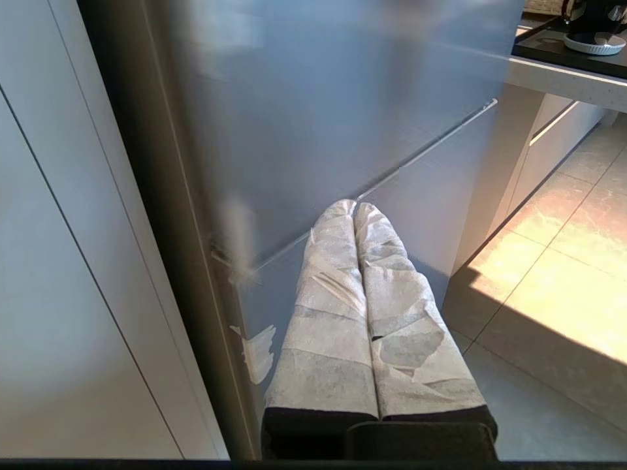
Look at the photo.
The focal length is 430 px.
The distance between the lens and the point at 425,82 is 55.3 centimetres.
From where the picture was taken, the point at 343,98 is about 43.9 centimetres away.
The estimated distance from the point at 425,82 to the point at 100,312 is 46.6 centimetres.
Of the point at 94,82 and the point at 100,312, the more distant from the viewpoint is the point at 100,312.
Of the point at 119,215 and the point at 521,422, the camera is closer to the point at 119,215.
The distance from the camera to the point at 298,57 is 36.7 centimetres.
